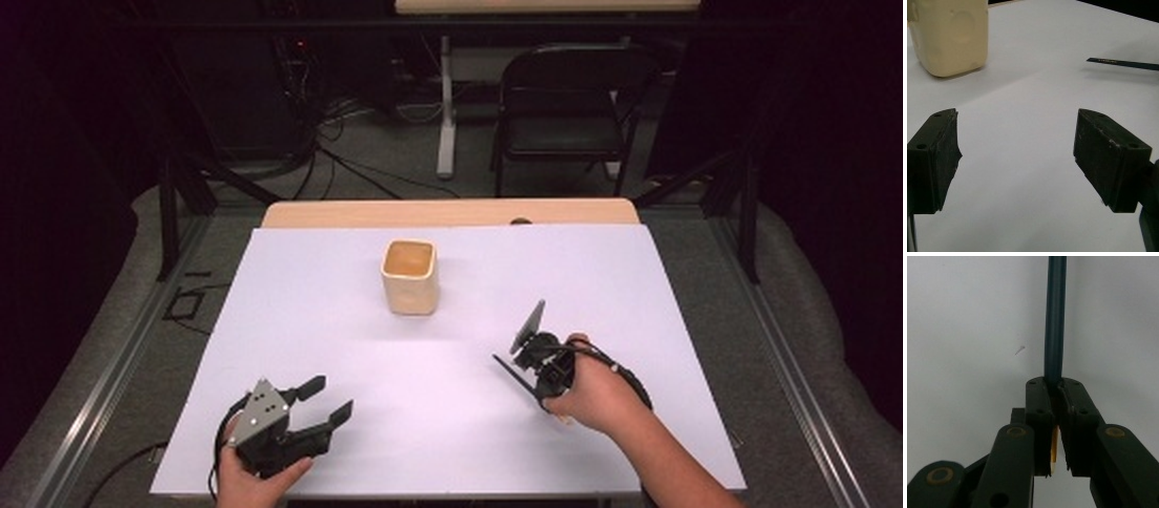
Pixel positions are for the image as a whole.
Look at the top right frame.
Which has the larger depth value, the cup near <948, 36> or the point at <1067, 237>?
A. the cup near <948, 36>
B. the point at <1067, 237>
A.
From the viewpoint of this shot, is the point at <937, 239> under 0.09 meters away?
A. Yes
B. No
B.
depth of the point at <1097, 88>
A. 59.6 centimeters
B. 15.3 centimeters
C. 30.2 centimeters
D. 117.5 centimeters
C.
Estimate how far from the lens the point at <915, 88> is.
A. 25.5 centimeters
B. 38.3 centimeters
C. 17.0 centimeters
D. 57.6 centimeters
A.
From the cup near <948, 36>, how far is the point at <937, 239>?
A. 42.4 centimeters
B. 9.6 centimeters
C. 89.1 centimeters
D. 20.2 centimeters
D.
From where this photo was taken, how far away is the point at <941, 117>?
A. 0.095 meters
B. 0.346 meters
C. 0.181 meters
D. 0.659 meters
A.
